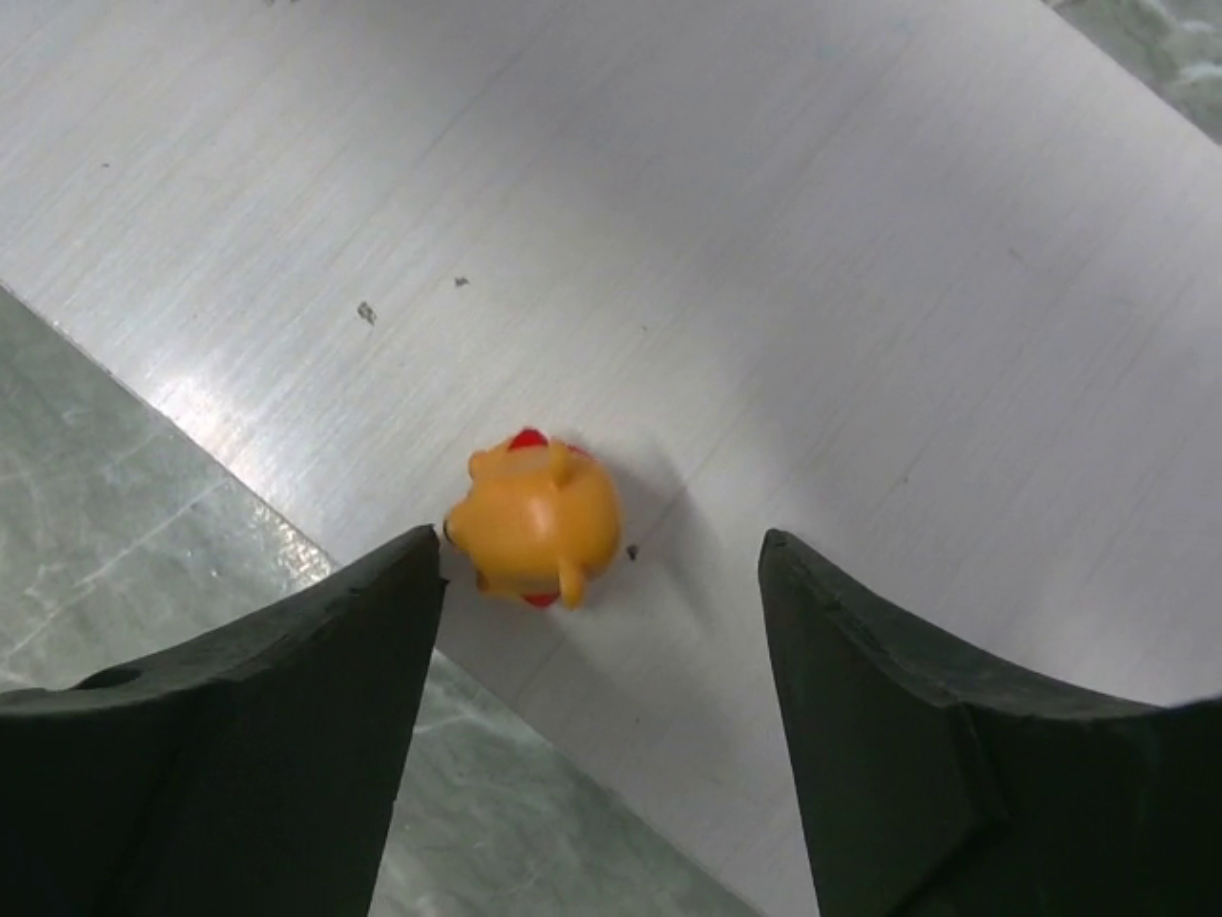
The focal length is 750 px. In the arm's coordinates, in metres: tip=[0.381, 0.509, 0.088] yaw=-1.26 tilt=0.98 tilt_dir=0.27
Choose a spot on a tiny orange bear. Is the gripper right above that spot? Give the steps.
Tiny orange bear: at (537, 520)
Spot straight below the gripper: (598, 547)
Gap right in the picture ≈ -0.010 m
Gap up in the picture ≈ 0.005 m
Picture right, in the arm's axes = (cos(yaw), sin(yaw)) = (cos(-1.26), sin(-1.26)) = (0.306, -0.952)
Picture up, in the arm's axes = (-sin(yaw), cos(yaw)) = (0.952, 0.306)
Move = gap right * picture right + gap up * picture up = -0.010 * (0.306, -0.952) + 0.005 * (0.952, 0.306) = (0.002, 0.011) m
New position = tip + move = (0.381, 0.509) + (0.002, 0.011) = (0.383, 0.520) m
Distance to move = sqrt(0.002^2 + 0.011^2) = 0.011 m
Lined up (within 0.02 m)? 0.011 < 0.02, so yes
